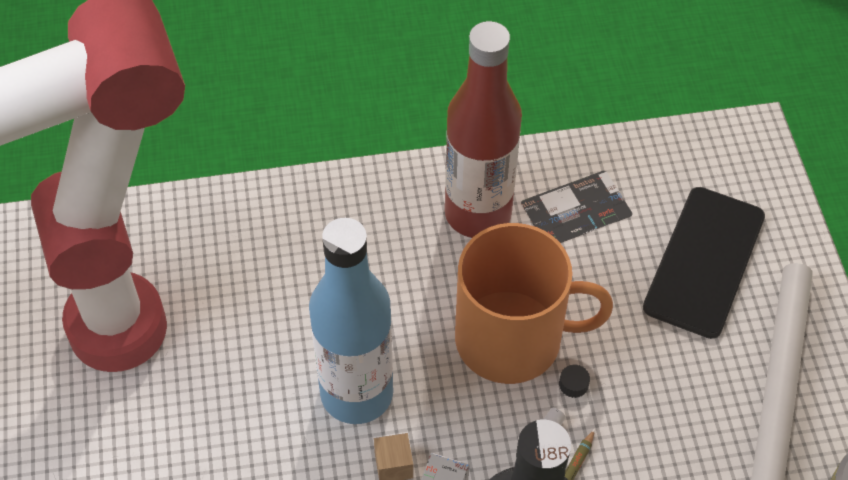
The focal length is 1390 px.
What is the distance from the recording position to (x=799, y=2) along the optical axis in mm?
2417

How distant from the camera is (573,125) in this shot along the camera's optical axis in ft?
7.442

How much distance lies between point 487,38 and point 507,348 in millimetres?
242

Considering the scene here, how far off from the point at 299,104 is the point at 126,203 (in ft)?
3.504

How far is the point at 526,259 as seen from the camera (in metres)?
1.140

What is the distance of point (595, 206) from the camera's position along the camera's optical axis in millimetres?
1240

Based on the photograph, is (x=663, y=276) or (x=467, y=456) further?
(x=663, y=276)

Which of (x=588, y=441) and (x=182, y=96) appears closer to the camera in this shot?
(x=182, y=96)

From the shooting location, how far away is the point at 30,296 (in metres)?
1.188

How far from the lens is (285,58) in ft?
7.689

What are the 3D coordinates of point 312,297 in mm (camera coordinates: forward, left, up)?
(1019, 81, -42)

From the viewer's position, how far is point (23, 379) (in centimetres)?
114.4

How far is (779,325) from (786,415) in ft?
0.275

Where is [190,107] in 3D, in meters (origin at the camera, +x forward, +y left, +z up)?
(2.286, 0.383, 0.217)

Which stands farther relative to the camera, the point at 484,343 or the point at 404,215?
the point at 404,215

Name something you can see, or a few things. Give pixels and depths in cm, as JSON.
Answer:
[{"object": "bottle", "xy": [482, 137], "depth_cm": 110.3}]

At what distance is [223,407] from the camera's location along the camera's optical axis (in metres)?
1.131

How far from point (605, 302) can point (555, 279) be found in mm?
50
